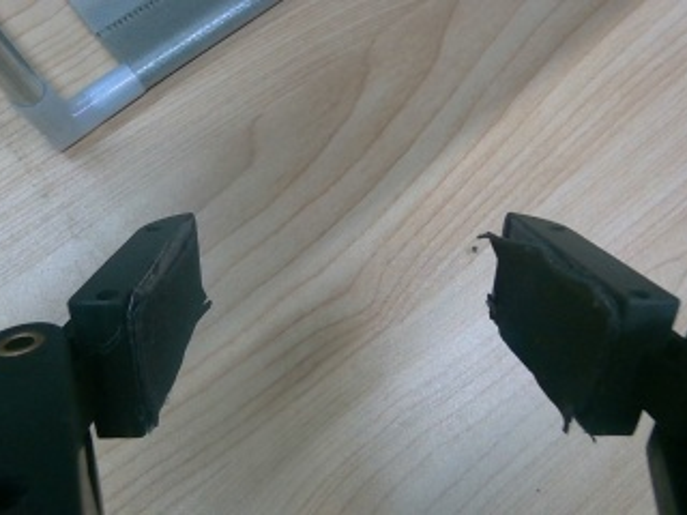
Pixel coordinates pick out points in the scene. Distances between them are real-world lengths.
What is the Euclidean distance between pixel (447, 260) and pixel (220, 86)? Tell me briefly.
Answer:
distance from pixel (447, 260) to pixel (220, 86) is roughly 3.9 inches
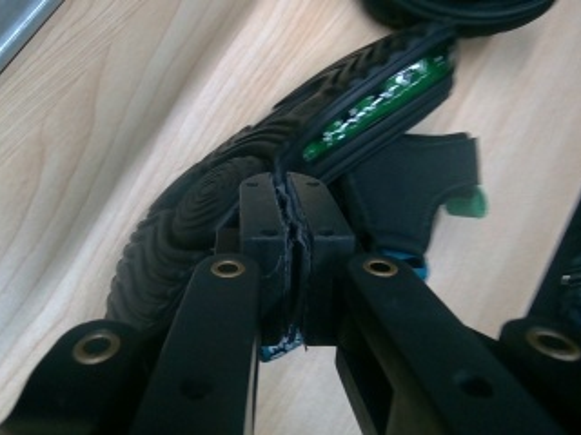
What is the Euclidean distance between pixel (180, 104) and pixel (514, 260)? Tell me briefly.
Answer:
distance from pixel (180, 104) to pixel (514, 260) is roughly 7.7 inches
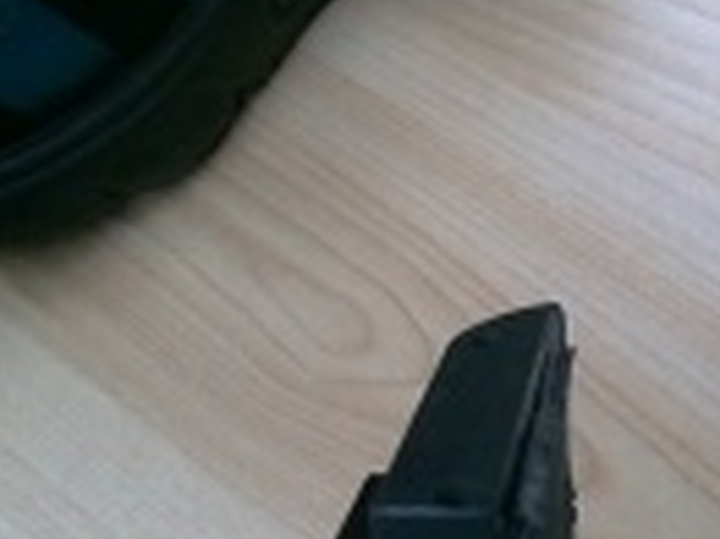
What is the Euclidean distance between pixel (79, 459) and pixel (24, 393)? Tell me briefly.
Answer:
distance from pixel (79, 459) to pixel (24, 393) is roughly 0.8 inches
